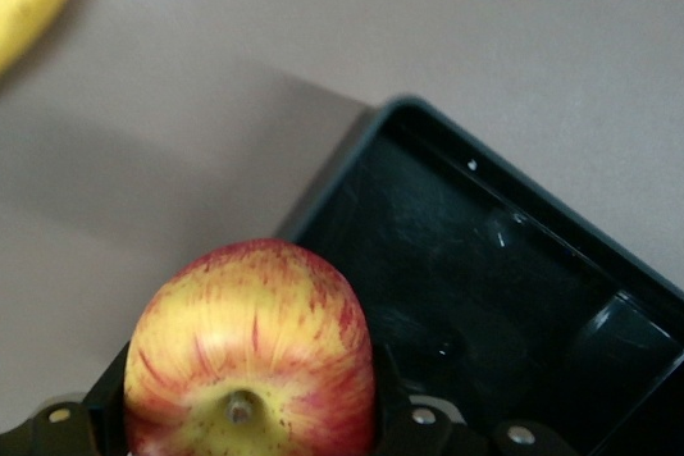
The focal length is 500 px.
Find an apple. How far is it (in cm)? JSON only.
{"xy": [250, 373], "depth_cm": 11.5}
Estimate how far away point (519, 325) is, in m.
0.357
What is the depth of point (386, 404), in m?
0.121
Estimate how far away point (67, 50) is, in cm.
32.2
